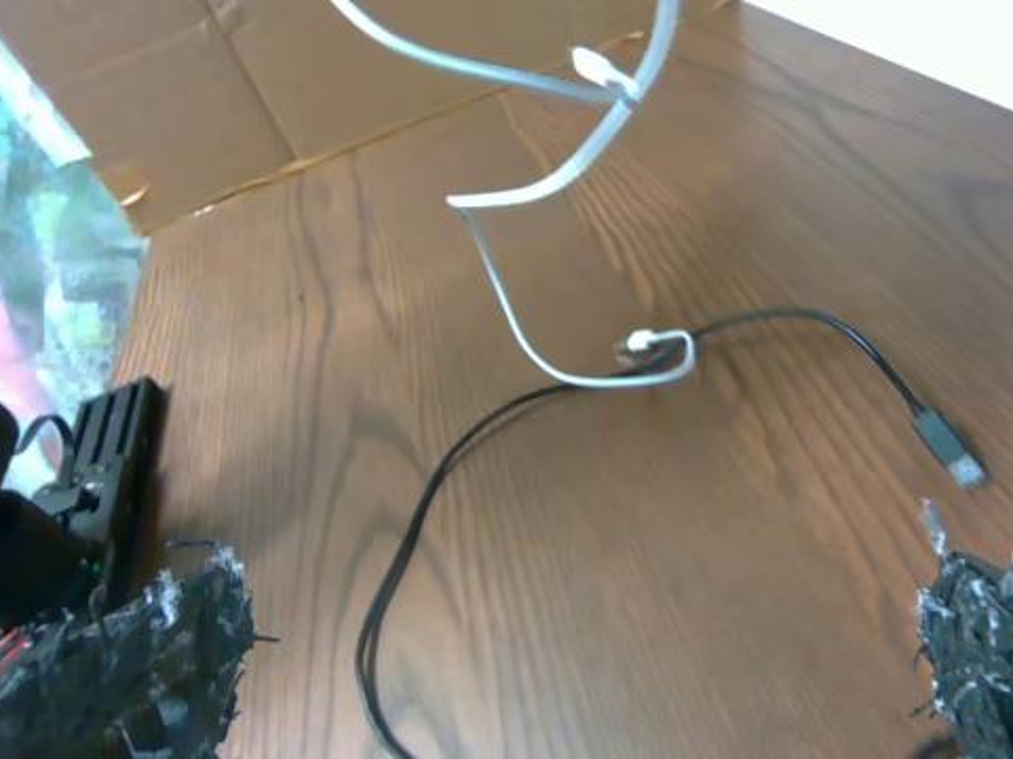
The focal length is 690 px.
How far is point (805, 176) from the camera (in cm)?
56.1
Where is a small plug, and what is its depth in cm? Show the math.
Pixel: (944, 441)
Opposite edges: (918, 412), (982, 485)
Apparent size = √((982 − 918)² + (485 − 412)²) = 97 px
Real size ≈ 4.7 cm
Distance from the camera = focal length × real size / apparent size = 690 × 4.7 / 97 = 33.4 cm
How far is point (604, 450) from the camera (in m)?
0.412
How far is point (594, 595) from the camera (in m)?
0.346
